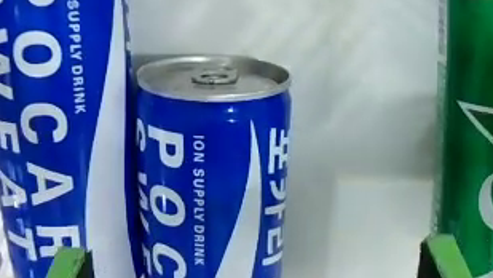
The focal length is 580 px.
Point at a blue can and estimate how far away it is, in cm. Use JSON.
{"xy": [214, 114], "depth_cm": 16.5}
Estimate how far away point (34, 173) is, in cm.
17.4
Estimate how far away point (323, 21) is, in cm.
21.0
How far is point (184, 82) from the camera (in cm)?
18.0
